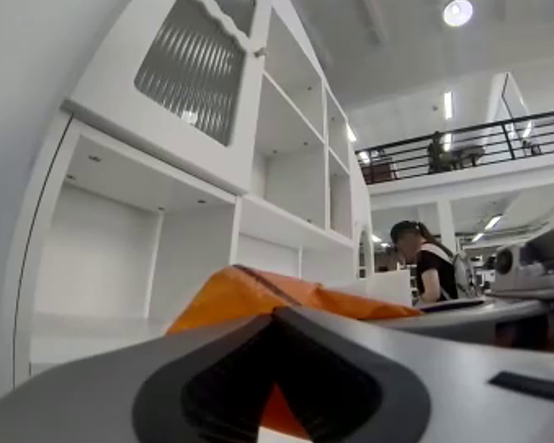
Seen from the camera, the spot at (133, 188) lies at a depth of thirty-six centimetres.
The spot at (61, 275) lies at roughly thirty-three centimetres from the camera.
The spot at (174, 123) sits thirty centimetres from the camera.
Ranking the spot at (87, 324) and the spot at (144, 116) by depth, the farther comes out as the spot at (87, 324).
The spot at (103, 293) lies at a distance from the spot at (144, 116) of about thirty-four centimetres.
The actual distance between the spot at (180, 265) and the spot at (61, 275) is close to twenty-one centimetres.
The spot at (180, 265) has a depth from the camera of forty-two centimetres.
